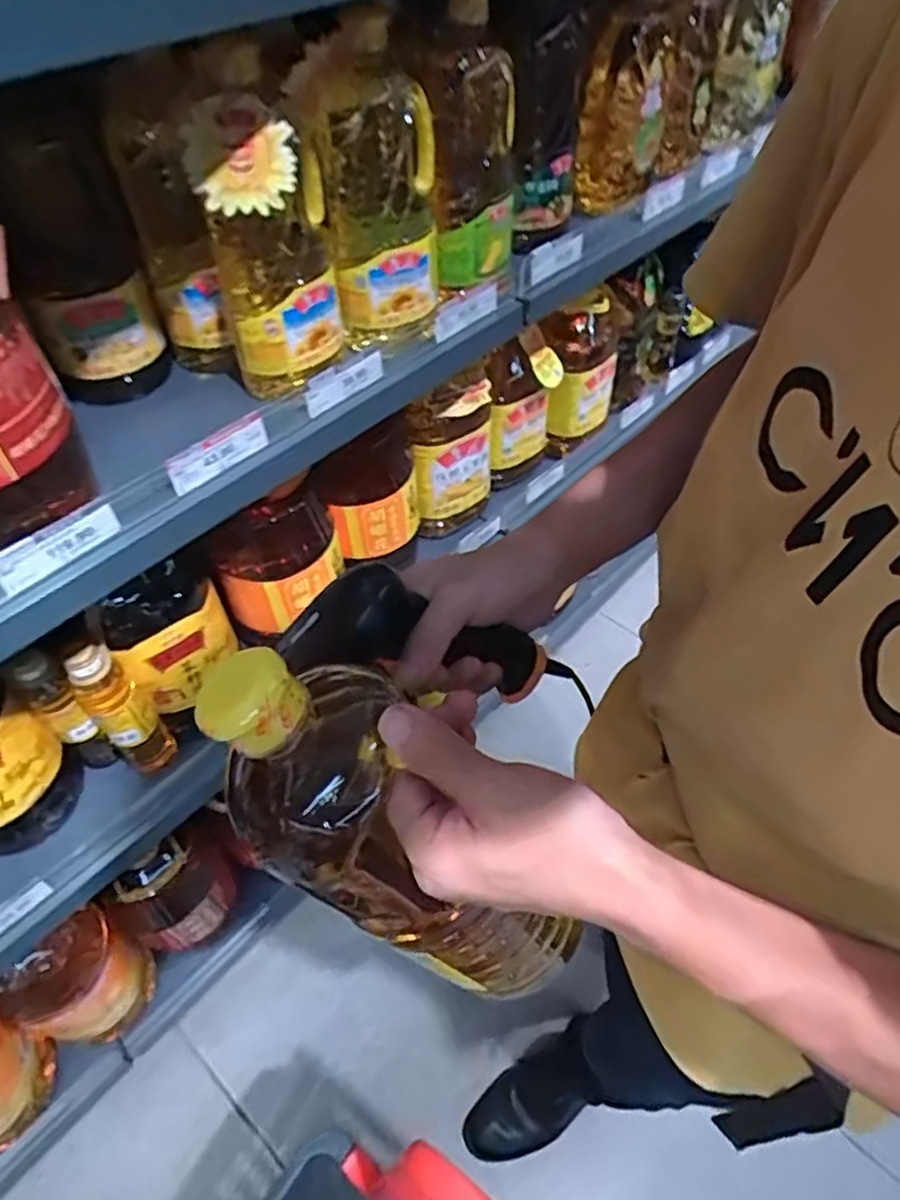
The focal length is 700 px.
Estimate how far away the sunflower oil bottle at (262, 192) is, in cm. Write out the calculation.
Edge pixels: (213, 39), (306, 383)
Real size: about 31.9 cm
Size in the image = sqrt((306 - 213)^2 + (383 - 39)^2) = 356 px
Depth = focal length * real size / size in the image = 700 * 31.9 / 356 = 62.7 cm
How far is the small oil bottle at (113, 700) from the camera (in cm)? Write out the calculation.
Edge pixels: (77, 651), (166, 765)
Real size: about 16.2 cm
Size in the image = sqrt((166 - 77)^2 + (765 - 651)^2) = 145 px
Depth = focal length * real size / size in the image = 700 * 16.2 / 145 = 78.2 cm
